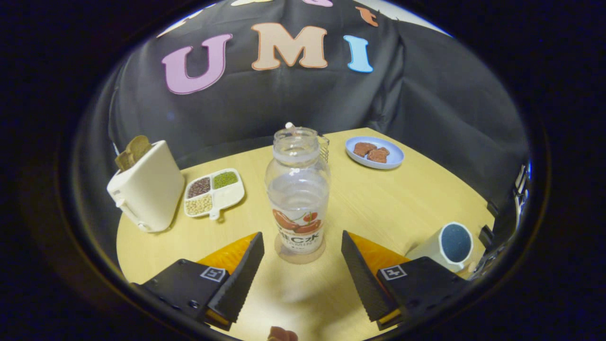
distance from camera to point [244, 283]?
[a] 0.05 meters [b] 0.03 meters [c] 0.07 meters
[c] 0.07 meters
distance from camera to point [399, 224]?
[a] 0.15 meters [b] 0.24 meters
[b] 0.24 meters
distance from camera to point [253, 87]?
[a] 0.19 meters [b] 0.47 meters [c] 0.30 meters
[b] 0.47 meters
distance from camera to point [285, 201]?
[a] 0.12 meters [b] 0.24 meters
[a] 0.12 meters
